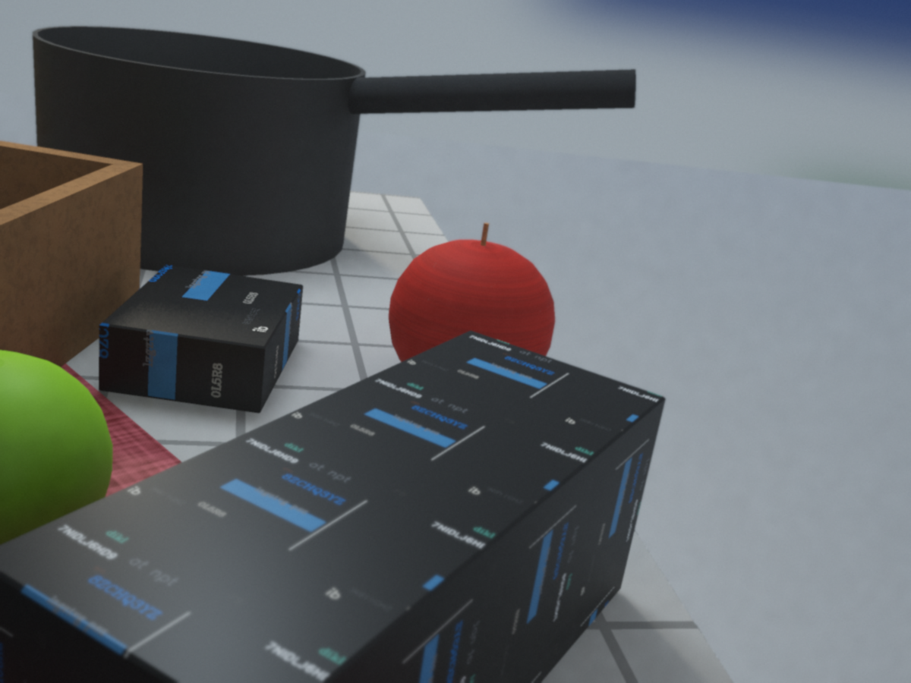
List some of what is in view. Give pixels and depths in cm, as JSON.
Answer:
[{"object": "pot", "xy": [251, 136], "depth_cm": 54.7}]

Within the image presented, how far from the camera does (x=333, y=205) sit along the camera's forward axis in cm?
61.4

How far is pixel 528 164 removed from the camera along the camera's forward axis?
457.4 centimetres

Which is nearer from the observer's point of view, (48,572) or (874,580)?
(48,572)

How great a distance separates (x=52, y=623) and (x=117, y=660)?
1.7cm

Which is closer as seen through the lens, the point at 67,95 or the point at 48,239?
the point at 48,239

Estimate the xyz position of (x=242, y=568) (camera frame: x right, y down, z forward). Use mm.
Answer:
(-41, 44, 192)

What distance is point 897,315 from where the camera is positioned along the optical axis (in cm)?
304.2

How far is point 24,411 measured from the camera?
10.54 inches

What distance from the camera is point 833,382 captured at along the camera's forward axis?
239.9 centimetres

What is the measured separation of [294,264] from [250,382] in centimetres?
20.0

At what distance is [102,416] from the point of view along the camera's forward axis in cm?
29.5

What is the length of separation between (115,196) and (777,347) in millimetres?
2353

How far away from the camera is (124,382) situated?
412 millimetres

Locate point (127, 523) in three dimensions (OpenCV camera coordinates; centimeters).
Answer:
(-6.7, 3.7, 20.0)

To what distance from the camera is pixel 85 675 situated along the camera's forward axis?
0.17 meters

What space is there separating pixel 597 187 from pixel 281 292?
3929mm

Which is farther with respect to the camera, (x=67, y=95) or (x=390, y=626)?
(x=67, y=95)
